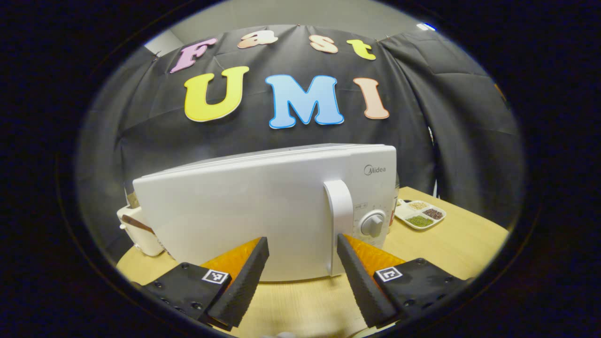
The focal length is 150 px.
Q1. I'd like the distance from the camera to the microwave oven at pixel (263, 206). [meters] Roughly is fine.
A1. 0.16 meters

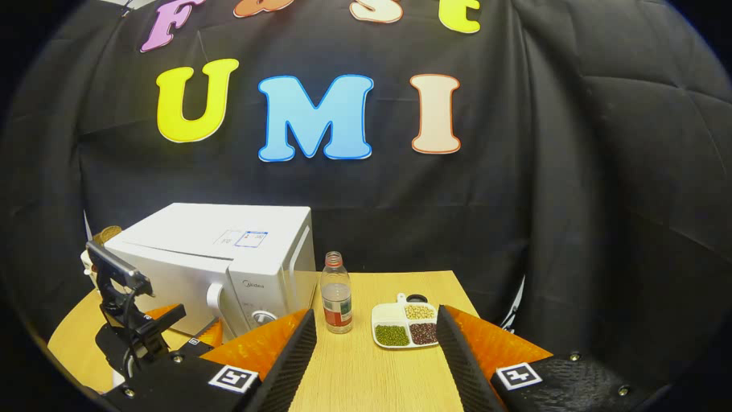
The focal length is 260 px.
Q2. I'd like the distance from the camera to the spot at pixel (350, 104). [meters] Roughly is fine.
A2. 0.73 meters

